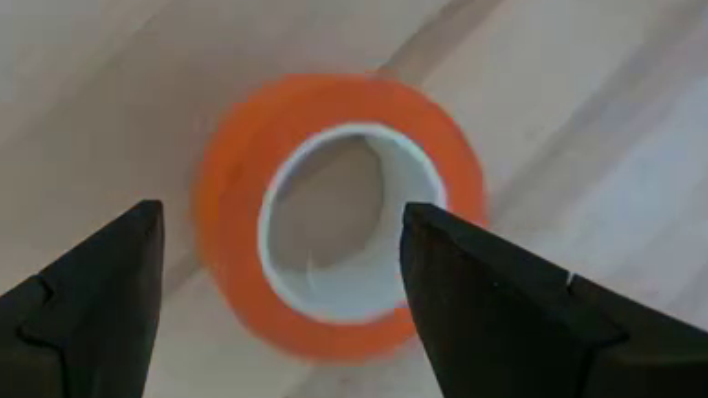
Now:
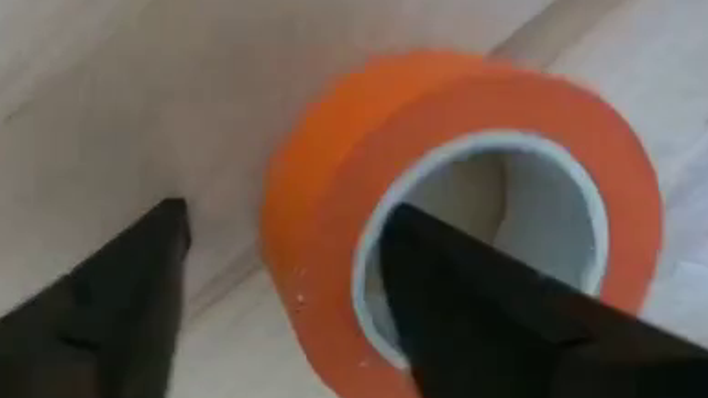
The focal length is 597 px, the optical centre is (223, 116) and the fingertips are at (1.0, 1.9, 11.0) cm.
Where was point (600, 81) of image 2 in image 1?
[447, 103]
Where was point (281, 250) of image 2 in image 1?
[207, 231]
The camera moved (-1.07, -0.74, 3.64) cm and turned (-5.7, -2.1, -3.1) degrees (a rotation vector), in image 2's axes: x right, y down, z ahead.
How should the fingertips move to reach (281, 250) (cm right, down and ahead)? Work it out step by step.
Match in image 1: (207, 231)
Lens distortion: small
Without the rotation = (207, 231) rotated by (5.7, 2.1, 3.1) degrees = (224, 170)
Parallax in y = 170 - 250 = -80 px
Pixels from centre = 170 - 116 = 54 px
Depth = (focal length * move down - pixels from centre * move ahead) / parallax = (597 * (-0.74) - 54 * 3.64) / (-80) = (-441.78 - 196.56) / (-80) = -638.34 / (-80) = 8.0 cm
Right of the camera = (x - centre x) * depth / focal length = (281 - 223) * 8.0 / 597 = 0.8 cm
Down from the camera = (y - centre y) * depth / focal length = (250 - 116) * 8.0 / 597 = 1.8 cm
From the fingertips = (right, down, depth) - fingertips = (0.8, 1.8, 8.0) - (1.0, 1.9, 11.0) = (-0.2, -0.1, -3.0) cm
Is that point where the fingertips would close? maybe
